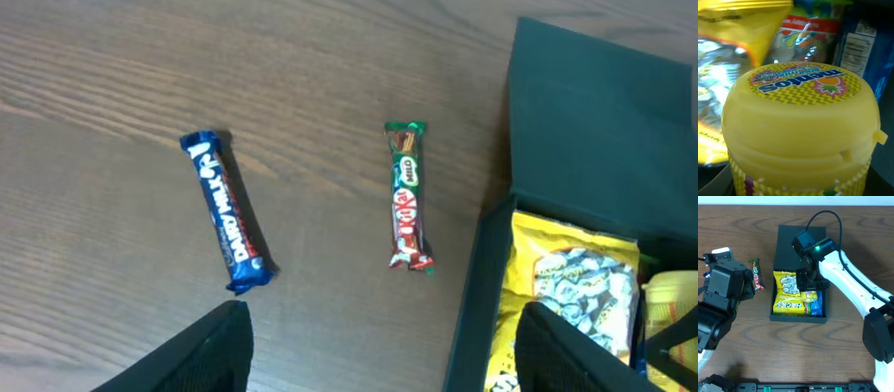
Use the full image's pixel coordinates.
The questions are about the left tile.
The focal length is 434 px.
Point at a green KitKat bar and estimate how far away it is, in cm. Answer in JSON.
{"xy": [406, 193], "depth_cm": 36.7}
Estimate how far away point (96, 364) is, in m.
0.33
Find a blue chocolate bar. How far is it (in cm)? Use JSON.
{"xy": [230, 210], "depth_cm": 34.8}
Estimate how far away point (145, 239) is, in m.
0.36
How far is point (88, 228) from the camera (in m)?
0.36
